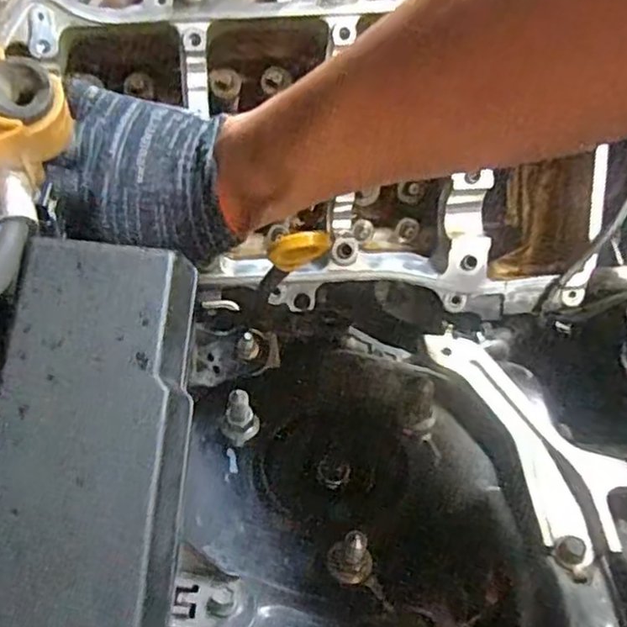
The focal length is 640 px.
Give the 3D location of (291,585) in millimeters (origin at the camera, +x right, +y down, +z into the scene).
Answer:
(-9, 127, 281)

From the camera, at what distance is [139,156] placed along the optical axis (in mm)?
407

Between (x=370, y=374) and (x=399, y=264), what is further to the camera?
(x=399, y=264)

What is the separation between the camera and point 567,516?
1.015 feet

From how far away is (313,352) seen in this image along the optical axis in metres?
0.385

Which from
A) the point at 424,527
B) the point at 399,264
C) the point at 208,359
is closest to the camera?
the point at 424,527

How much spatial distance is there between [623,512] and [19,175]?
0.331 meters

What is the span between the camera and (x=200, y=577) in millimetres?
268

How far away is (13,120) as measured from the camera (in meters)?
0.248

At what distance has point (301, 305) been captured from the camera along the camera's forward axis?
0.508 meters

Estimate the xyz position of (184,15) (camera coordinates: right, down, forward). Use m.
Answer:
(-0.093, -0.201, 0.486)

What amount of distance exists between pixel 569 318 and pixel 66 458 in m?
0.435

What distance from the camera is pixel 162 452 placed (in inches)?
8.69

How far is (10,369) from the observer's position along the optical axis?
220mm

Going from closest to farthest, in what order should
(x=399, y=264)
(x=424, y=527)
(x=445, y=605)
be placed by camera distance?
(x=445, y=605) → (x=424, y=527) → (x=399, y=264)

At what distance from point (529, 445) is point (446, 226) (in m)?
0.235

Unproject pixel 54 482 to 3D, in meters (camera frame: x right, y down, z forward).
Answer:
(-0.089, 0.058, 0.203)

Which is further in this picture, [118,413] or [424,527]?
[424,527]

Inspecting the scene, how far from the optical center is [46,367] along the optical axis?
22.3 cm

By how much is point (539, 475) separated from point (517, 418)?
0.034 meters

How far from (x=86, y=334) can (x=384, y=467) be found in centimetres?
17.7

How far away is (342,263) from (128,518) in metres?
0.336

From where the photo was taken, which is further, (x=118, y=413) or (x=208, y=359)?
(x=208, y=359)
